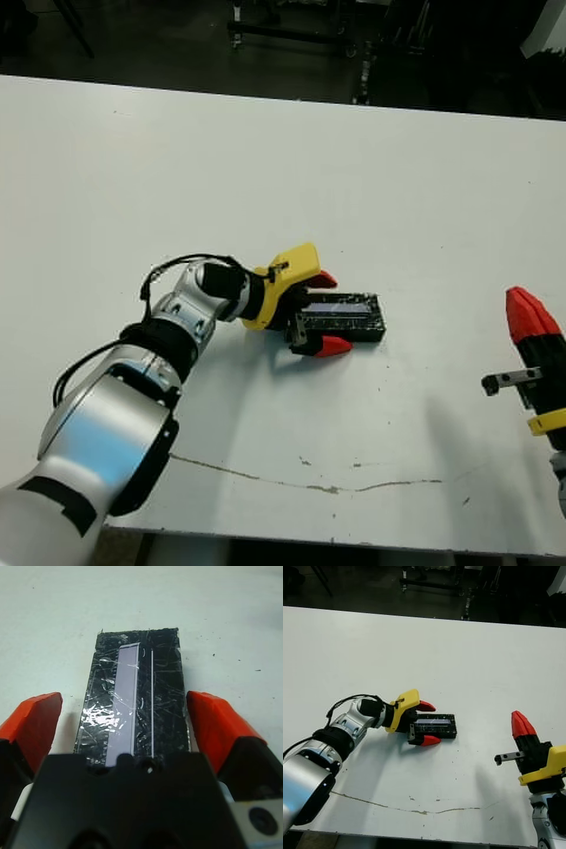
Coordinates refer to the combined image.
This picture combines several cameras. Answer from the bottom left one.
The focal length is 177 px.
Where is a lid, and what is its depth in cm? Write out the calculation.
Pixel: (133, 702)
Edge pixels: (84, 700), (185, 694)
Size in the image = sqrt((185 - 84)**2 + (700 - 694)**2) = 101 px
Real size ~ 6.3 cm
Depth = focal length * real size / size in the image = 177 * 6.3 / 101 = 11.0 cm
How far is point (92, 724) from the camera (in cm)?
10.4
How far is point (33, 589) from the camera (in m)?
0.22
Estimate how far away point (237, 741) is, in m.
0.07
